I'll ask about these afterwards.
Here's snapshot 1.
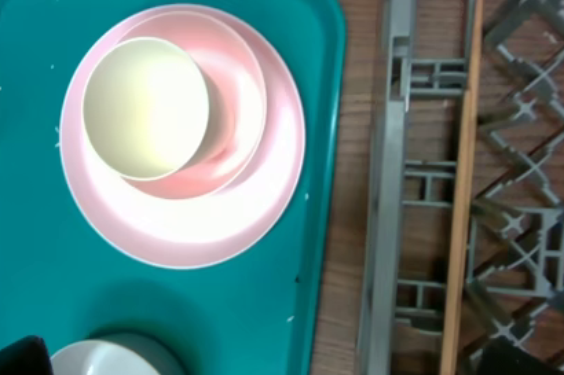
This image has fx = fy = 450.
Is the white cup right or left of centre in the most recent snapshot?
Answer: Left
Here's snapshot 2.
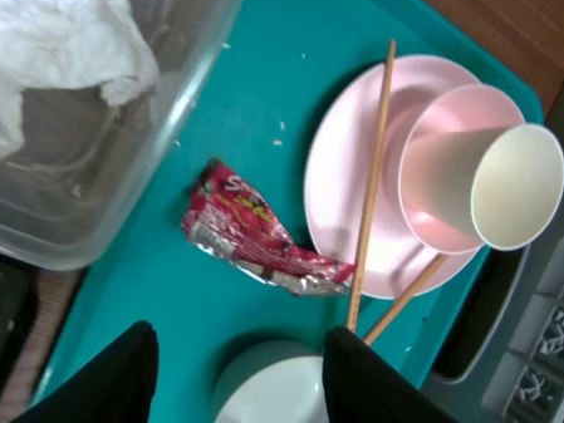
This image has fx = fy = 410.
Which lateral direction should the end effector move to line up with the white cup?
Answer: Right
